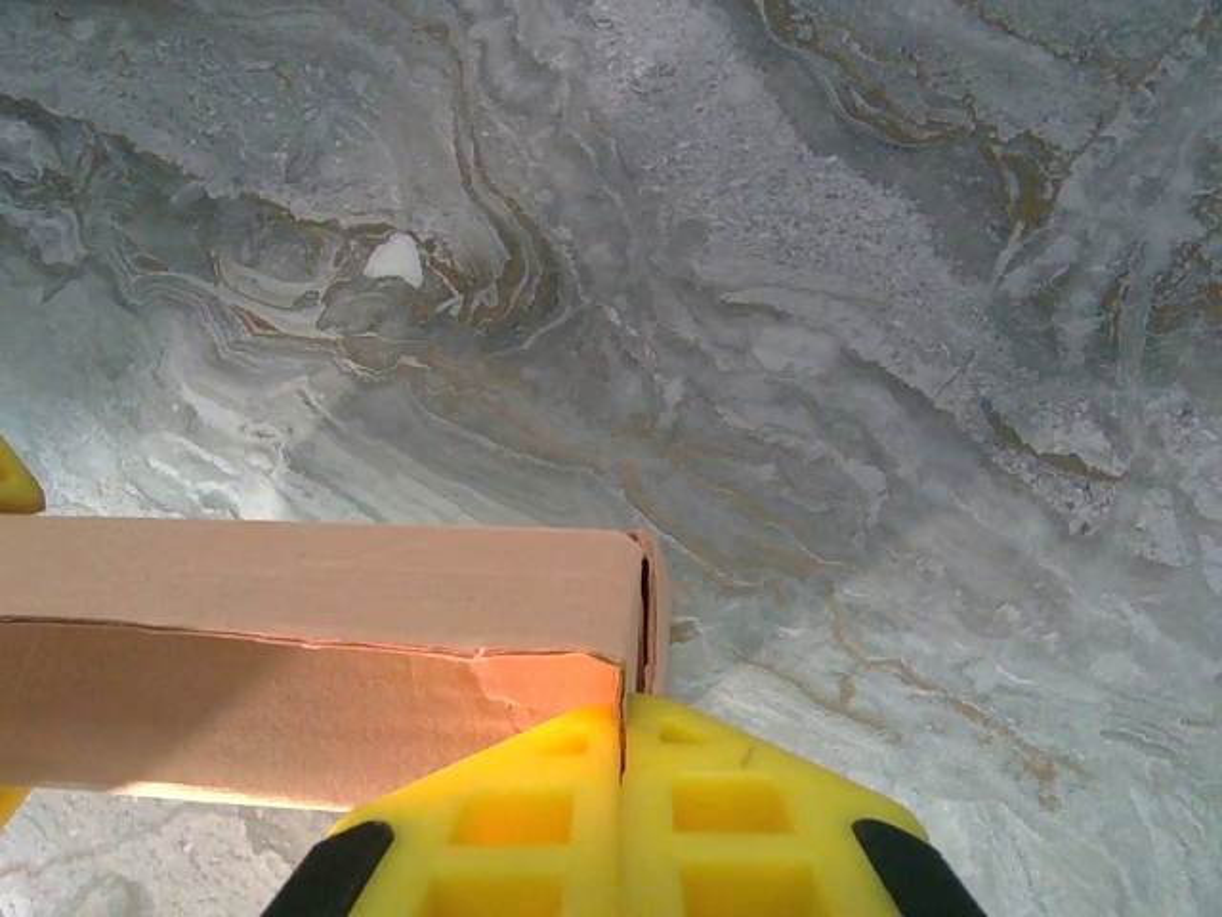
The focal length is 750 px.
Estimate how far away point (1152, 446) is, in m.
0.200
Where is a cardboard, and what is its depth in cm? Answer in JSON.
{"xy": [273, 663], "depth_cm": 9.9}
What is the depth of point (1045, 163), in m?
0.222
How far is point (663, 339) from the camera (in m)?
0.229
